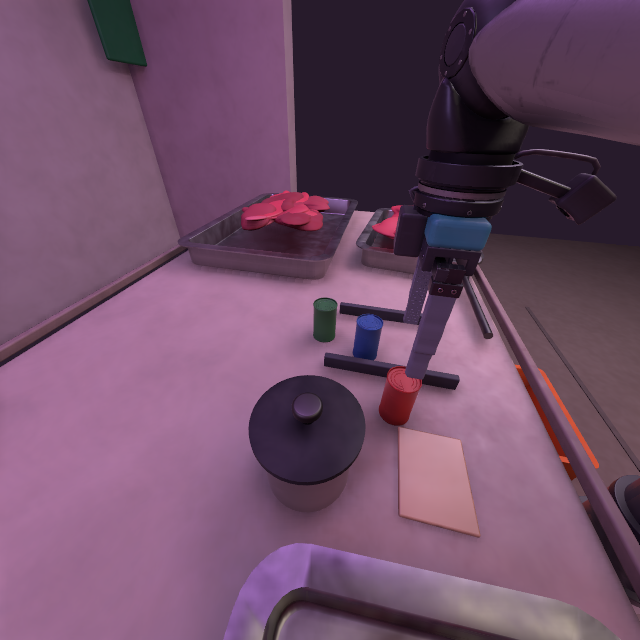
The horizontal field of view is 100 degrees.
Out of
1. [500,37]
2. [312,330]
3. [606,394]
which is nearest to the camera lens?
[500,37]

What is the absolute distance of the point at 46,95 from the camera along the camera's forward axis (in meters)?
1.577

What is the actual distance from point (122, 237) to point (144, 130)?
92.5 cm

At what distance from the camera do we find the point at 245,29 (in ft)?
5.754

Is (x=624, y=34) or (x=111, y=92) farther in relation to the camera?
(x=111, y=92)

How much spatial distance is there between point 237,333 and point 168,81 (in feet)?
8.181

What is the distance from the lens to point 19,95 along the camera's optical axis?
57.67 inches

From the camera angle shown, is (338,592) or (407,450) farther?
(407,450)

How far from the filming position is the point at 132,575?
298 mm

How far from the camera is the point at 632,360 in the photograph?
180.2 cm

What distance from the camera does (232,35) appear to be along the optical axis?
1.785m

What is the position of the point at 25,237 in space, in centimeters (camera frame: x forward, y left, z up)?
(158.0, 174.9, 49.0)

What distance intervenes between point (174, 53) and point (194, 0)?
336 millimetres

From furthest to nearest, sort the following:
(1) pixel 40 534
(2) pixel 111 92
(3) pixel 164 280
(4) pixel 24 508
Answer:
(2) pixel 111 92, (3) pixel 164 280, (4) pixel 24 508, (1) pixel 40 534

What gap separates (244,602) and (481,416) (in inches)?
16.89

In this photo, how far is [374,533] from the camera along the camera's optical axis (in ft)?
1.092

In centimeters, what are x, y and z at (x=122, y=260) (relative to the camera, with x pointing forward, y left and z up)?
(221.1, 164.1, 49.4)

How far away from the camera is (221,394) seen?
495mm

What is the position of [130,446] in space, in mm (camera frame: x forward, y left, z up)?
(414, 295, -197)

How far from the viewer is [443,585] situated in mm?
250

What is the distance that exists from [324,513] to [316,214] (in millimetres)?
945

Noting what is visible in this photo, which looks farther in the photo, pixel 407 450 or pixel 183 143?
pixel 183 143

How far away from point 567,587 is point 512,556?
0.054 meters
